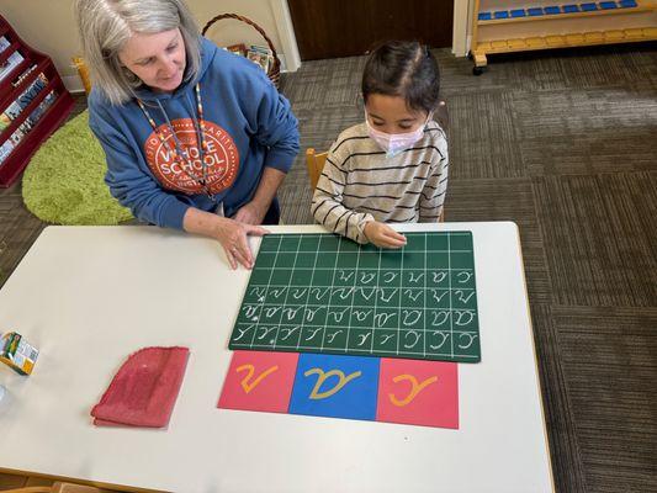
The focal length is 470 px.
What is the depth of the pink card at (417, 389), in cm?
84.9
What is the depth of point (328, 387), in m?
0.885
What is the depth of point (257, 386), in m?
0.922
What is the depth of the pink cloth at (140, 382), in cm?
94.4
